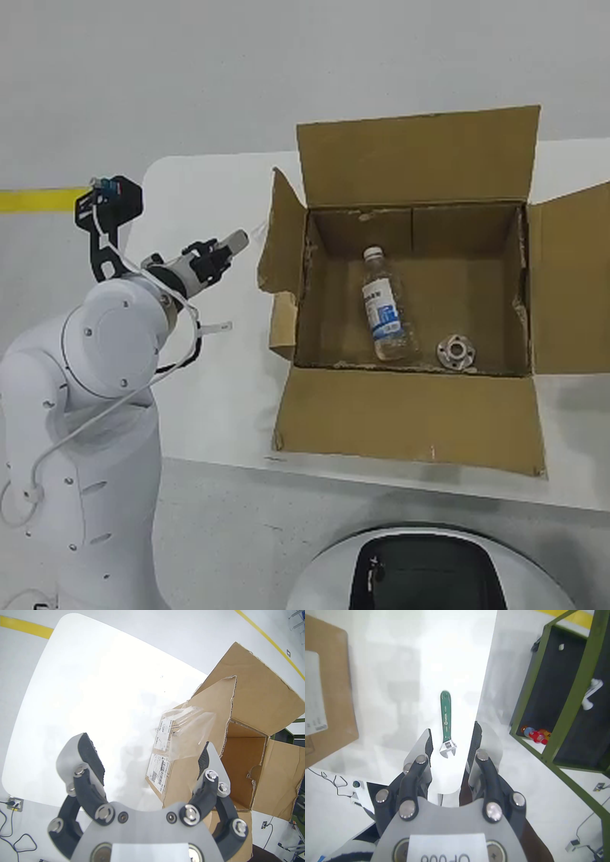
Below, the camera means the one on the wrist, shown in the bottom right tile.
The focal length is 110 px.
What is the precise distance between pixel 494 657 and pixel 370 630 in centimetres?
75.2

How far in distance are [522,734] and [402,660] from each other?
800 millimetres

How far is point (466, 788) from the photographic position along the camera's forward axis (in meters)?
0.806

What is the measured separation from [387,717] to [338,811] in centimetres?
199.4

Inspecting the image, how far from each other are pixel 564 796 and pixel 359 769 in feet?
5.922

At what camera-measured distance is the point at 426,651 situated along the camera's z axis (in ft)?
0.685

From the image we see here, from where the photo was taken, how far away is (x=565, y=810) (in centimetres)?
121.4

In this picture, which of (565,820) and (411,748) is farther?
(565,820)

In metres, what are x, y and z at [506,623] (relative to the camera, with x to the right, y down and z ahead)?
(0.330, -0.674, 0.669)

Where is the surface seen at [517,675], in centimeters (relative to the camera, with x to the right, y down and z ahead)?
(44.8, -39.1, 77.5)

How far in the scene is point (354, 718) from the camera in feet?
0.858

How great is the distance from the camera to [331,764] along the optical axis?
1.046 feet

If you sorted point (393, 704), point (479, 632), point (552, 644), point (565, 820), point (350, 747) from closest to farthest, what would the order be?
point (479, 632), point (393, 704), point (350, 747), point (552, 644), point (565, 820)

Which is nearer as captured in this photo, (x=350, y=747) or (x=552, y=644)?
(x=350, y=747)

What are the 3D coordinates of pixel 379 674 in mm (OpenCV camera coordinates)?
(-150, -115, 226)

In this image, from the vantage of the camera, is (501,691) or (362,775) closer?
(362,775)

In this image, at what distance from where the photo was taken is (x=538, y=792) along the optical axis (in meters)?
1.117

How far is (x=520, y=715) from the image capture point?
73.4 cm

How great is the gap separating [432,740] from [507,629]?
2.877 feet

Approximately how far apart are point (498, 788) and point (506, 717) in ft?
2.960

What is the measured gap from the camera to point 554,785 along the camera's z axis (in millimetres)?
1086

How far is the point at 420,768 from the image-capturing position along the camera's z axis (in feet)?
0.261

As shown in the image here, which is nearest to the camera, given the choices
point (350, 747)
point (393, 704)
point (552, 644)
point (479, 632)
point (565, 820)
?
point (479, 632)
